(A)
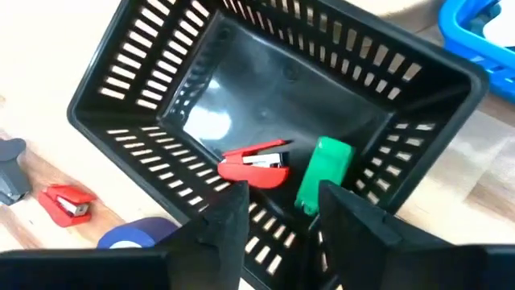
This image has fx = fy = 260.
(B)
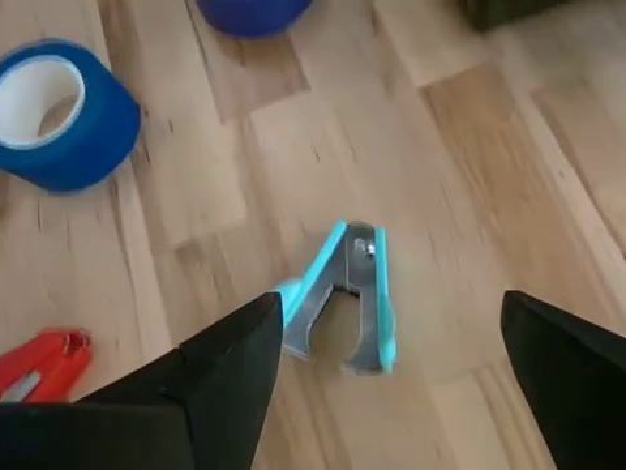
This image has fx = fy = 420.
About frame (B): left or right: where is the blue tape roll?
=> left
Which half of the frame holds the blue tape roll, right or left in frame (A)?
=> left
